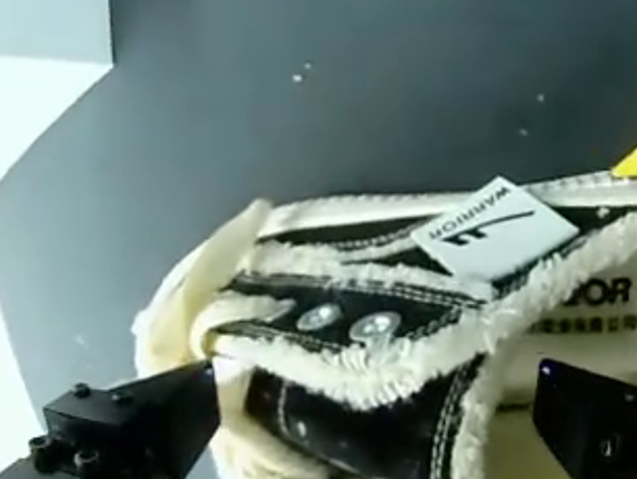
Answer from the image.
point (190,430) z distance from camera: 93 millimeters
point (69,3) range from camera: 224 millimeters
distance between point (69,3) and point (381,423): 294 millimeters
